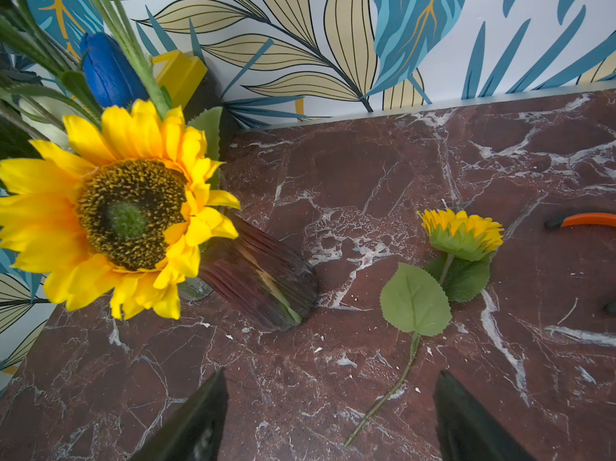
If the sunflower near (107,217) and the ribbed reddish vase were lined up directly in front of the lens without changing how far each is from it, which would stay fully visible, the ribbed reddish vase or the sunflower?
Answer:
the sunflower
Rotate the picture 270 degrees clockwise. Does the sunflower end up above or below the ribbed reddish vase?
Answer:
below
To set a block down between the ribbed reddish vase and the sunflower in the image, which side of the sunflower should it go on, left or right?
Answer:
right
